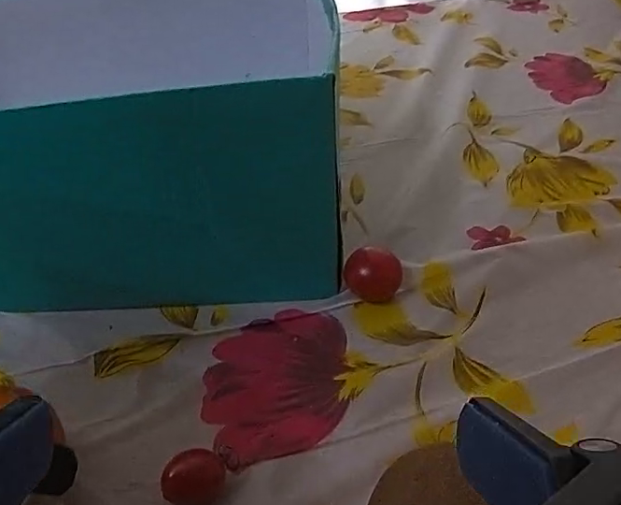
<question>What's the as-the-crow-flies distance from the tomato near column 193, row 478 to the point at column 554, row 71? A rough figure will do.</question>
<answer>Approximately 414 mm.</answer>
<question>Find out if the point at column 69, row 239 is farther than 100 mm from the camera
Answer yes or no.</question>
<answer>Yes.</answer>
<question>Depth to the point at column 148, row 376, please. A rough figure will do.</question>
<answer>Approximately 284 mm.</answer>
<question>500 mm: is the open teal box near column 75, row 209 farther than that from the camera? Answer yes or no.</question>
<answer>No.</answer>
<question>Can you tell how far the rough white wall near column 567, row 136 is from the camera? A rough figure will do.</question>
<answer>This photo doesn't show any rough white wall.</answer>
